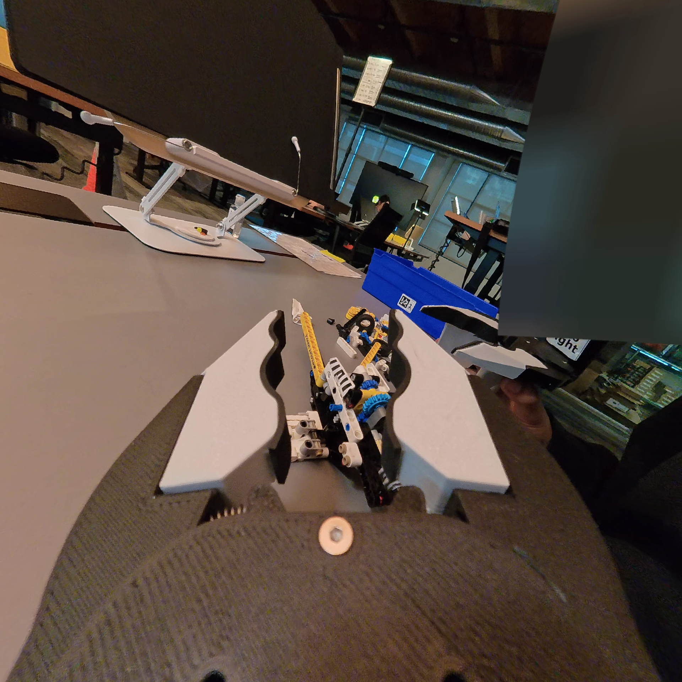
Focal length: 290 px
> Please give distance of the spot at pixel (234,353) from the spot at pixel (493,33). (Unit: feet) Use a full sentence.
The distance separating the spot at pixel (234,353) and the spot at pixel (493,33) is roughly 16.5 ft.
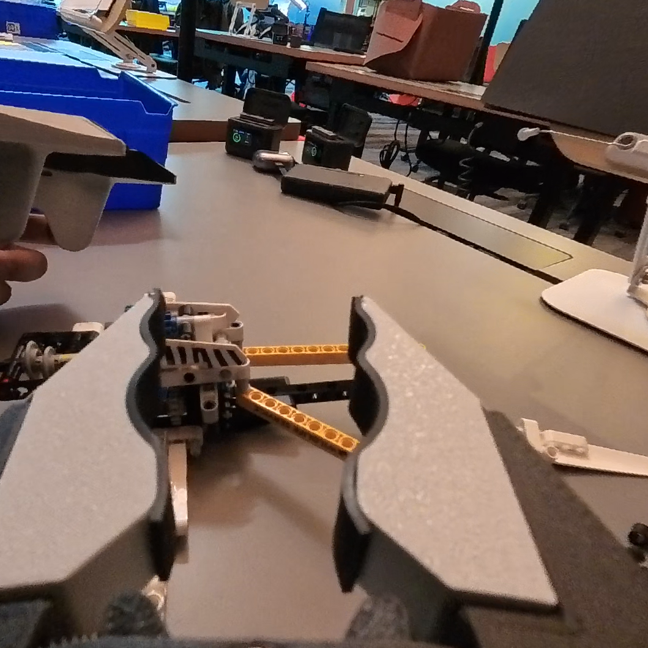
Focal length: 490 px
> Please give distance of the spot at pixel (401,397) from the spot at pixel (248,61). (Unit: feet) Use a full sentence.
The distance separating the spot at pixel (401,397) and the spot at pixel (248,61) is roughly 9.7 ft.
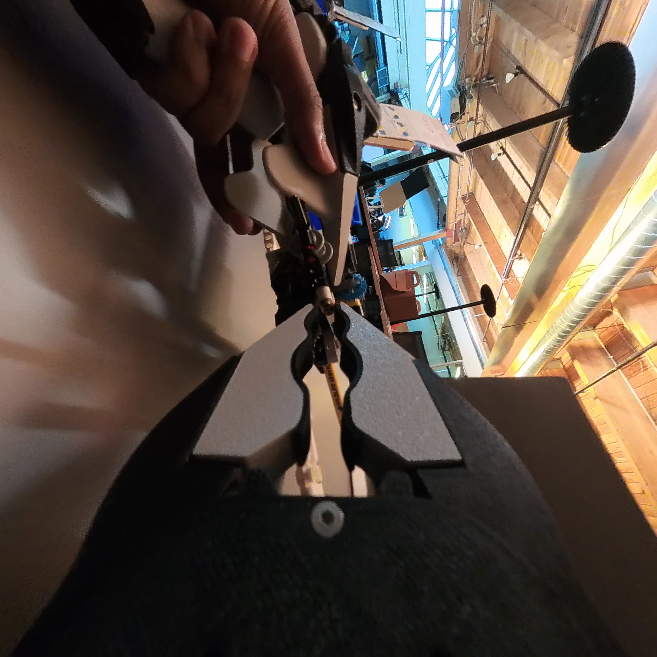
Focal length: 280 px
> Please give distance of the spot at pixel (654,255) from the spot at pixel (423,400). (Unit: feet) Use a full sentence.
The distance separating the spot at pixel (654,255) and the spot at pixel (423,400) is roughly 13.7 ft.
